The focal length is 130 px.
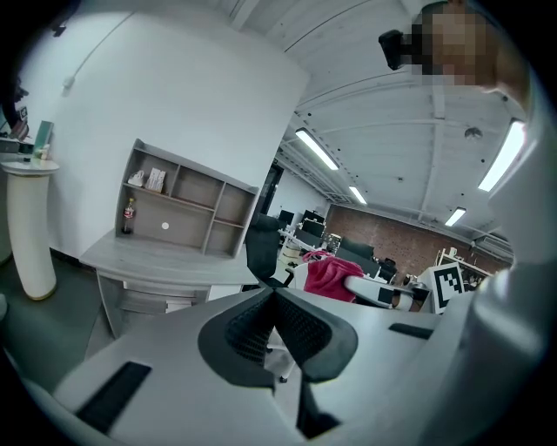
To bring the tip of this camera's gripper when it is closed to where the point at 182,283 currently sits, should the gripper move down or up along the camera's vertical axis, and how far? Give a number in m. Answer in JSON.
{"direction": "down", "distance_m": 0.245}

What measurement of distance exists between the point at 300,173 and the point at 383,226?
3.69m

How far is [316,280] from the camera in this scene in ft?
0.68

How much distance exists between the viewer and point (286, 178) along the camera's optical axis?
14.427 ft

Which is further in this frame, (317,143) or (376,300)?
(317,143)

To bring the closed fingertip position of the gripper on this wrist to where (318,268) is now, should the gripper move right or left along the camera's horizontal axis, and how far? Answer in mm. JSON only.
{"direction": "right", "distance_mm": 64}

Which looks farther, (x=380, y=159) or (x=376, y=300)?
(x=380, y=159)

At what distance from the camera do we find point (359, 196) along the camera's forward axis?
348.3 cm

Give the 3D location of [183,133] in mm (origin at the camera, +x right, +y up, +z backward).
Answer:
(-637, 611, -676)

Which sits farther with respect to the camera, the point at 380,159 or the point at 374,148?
the point at 380,159

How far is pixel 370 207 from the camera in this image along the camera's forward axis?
4602 mm

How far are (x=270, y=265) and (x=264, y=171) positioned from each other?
3.330 ft

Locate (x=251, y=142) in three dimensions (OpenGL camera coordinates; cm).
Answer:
(-21.3, 66.7, -96.9)

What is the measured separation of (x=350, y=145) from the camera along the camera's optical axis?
85.20 inches

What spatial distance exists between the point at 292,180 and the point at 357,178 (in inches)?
83.90

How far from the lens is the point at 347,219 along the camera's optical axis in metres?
5.31

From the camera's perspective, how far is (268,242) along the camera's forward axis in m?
1.48

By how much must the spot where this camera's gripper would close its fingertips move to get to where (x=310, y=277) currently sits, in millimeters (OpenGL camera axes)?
(51, -42, -110)

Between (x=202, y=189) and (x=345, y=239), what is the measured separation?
2.48m

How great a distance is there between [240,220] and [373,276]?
2.24 metres

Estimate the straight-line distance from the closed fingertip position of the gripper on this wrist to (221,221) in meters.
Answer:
0.89

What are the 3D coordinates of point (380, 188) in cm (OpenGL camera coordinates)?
(295.6, 99.7, -311.4)

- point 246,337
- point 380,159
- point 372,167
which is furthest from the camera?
point 372,167

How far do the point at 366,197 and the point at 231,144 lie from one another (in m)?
4.86

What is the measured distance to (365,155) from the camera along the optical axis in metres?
2.22

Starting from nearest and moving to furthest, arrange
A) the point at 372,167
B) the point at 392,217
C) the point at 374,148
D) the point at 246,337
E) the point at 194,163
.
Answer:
the point at 246,337 < the point at 194,163 < the point at 374,148 < the point at 372,167 < the point at 392,217

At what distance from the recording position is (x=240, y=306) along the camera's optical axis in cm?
7.7
